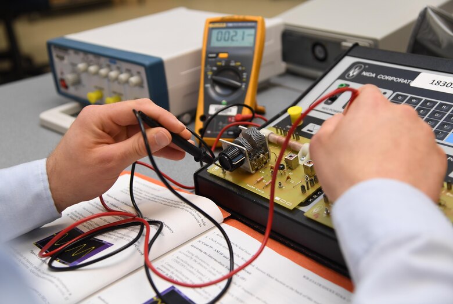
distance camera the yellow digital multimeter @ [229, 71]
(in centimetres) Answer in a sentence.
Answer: Looking through the camera, the yellow digital multimeter @ [229, 71] is about 94.3 centimetres away.
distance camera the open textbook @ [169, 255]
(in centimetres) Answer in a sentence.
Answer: Looking through the camera, the open textbook @ [169, 255] is about 64.5 centimetres away.
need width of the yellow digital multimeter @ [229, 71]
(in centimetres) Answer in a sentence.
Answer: For the yellow digital multimeter @ [229, 71], the width is 7.9 centimetres.
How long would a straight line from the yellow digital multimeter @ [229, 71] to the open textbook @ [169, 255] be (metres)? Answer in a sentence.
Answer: The open textbook @ [169, 255] lies at a distance from the yellow digital multimeter @ [229, 71] of about 0.371 metres.
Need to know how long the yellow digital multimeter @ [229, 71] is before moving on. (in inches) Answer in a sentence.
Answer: The physical length of the yellow digital multimeter @ [229, 71] comes to roughly 7.3 inches.
